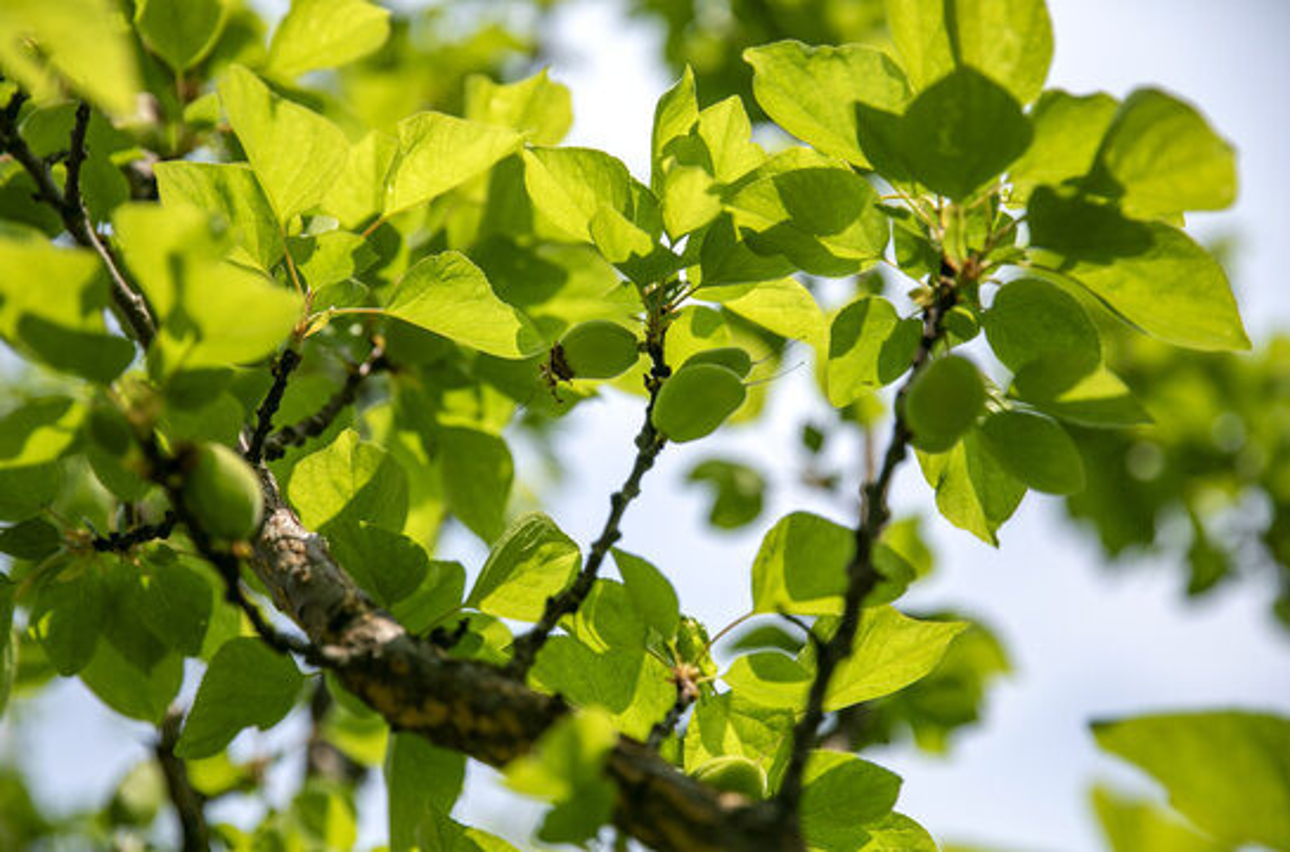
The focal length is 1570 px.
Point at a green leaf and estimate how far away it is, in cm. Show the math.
Location: (1139, 270)
Edges: (1030, 202), (1248, 339)
Apparent span = √((1248 - 1030)² + (339 - 202)²) = 257 px
Physical span ≈ 7.0 cm
Depth = focal length · physical span / apparent span = 1570 · 7.0 / 257 = 42.8 cm
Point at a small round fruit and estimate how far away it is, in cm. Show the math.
Location: (223, 493)
Edges: (204, 446), (240, 540)
Apparent span = √((240 - 204)² + (540 - 446)²) = 101 px
Physical span ≈ 2.5 cm
Depth = focal length · physical span / apparent span = 1570 · 2.5 / 101 = 38.9 cm
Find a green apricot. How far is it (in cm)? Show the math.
Location: (943, 403)
Edges: (921, 448), (964, 358)
Apparent span = √((964 - 921)² + (448 - 358)²) = 100 px
Physical span ≈ 2.6 cm
Depth = focal length · physical span / apparent span = 1570 · 2.6 / 100 = 40.8 cm
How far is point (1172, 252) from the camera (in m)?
0.425
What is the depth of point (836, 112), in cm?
45.5
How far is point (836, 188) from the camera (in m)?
0.454
